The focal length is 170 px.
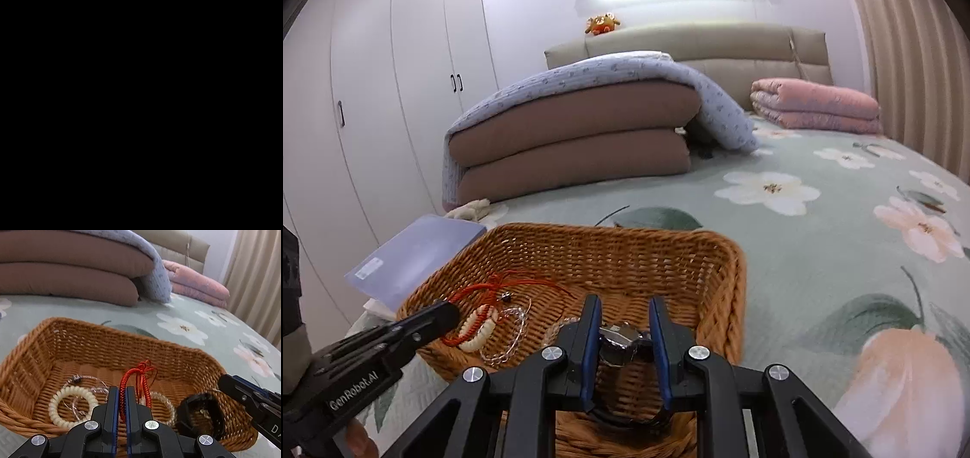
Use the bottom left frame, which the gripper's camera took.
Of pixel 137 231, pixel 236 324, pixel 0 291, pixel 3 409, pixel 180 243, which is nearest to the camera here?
pixel 3 409

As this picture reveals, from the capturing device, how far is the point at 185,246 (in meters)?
1.624

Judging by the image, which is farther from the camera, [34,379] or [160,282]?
[160,282]

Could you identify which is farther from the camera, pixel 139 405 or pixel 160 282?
pixel 160 282

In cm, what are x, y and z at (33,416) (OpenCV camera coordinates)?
(-11.3, 7.8, 14.8)

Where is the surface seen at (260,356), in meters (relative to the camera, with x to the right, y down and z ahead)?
(0.532, 0.053, 0.624)

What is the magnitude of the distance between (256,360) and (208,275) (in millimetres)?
1878

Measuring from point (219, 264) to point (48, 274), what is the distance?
90.76 inches

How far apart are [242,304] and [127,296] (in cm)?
178.3

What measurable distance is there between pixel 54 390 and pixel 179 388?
0.189 meters

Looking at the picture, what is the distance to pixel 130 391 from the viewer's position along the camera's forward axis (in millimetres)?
114

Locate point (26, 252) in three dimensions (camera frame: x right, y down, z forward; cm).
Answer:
(-32.5, -27.5, 36.9)

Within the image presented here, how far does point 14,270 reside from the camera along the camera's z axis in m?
0.377

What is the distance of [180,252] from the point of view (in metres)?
1.657

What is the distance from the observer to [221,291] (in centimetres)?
132.3

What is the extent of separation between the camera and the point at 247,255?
1.646 m

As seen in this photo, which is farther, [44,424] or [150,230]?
[150,230]

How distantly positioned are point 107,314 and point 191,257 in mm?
1670

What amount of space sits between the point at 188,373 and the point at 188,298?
1.034 metres

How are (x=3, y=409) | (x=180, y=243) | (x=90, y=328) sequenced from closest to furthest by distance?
(x=3, y=409)
(x=90, y=328)
(x=180, y=243)

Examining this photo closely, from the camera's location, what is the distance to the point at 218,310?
4.032 ft

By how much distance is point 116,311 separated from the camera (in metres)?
0.514

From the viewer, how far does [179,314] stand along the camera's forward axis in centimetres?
70.9
